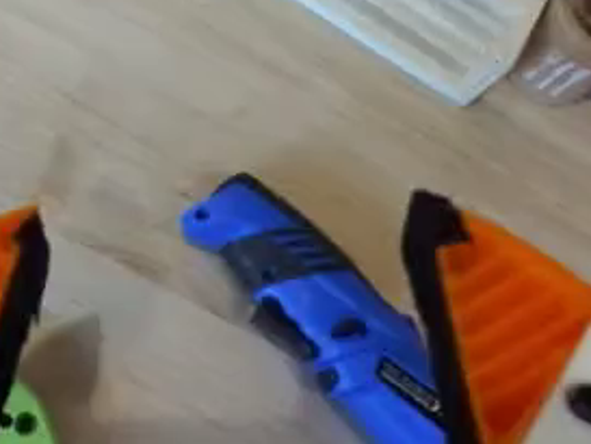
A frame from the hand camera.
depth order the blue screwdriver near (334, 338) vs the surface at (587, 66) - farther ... the surface at (587, 66)
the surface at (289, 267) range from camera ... 36.1 centimeters
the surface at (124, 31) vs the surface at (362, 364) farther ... the surface at (124, 31)
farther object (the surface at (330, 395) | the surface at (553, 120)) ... the surface at (553, 120)
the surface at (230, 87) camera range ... 41.7 centimeters
